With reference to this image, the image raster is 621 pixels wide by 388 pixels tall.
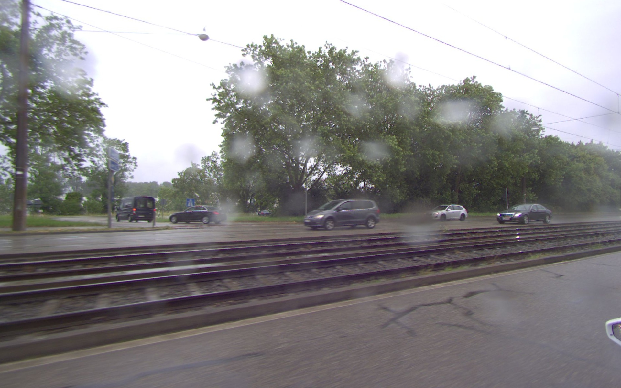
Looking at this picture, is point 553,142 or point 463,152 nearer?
point 463,152

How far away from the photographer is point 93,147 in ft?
67.5

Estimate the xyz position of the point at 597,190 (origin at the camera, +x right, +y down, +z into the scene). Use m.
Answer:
(52.08, -1.08, 58.19)

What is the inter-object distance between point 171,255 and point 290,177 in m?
26.1

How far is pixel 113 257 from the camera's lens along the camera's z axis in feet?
26.2

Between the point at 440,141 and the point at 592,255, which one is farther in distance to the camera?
the point at 440,141

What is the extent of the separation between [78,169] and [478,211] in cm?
4208

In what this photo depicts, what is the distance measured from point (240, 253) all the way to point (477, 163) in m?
40.2

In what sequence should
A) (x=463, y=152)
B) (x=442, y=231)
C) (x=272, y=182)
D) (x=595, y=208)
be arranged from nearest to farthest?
(x=442, y=231)
(x=272, y=182)
(x=463, y=152)
(x=595, y=208)

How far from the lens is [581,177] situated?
5558 centimetres

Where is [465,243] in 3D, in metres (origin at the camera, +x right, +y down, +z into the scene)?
(4.97, 1.50, 10.40)

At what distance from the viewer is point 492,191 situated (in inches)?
1812

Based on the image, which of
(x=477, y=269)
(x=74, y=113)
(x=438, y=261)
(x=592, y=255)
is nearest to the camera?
(x=477, y=269)

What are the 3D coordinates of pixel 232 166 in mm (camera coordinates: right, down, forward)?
(-7643, -2711, 30218)

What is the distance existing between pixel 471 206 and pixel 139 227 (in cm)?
4268

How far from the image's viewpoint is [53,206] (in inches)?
1987

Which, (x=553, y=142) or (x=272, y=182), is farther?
(x=553, y=142)

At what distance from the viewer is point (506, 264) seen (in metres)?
7.01

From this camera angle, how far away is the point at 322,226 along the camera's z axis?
715 inches

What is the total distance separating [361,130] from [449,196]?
76.0 feet

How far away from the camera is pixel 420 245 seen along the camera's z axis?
10086 millimetres

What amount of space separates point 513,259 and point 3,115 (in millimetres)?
29277

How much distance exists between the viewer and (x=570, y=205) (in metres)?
55.7
